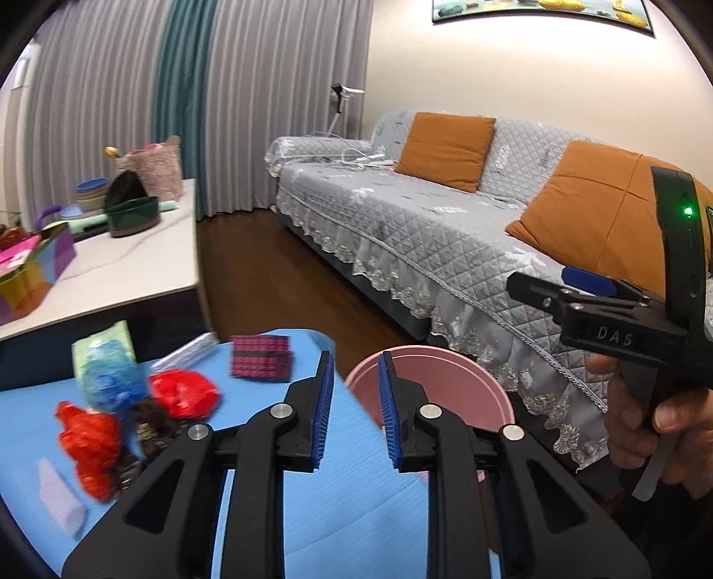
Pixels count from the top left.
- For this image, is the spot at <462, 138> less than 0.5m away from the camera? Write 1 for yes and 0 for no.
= 0
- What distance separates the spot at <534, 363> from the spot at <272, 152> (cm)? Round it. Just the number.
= 172
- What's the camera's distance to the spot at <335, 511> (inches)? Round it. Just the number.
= 7
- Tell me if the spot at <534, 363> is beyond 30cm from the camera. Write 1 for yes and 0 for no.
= 1
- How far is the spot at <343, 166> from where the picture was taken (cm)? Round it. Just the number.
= 147
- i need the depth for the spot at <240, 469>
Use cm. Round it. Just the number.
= 5
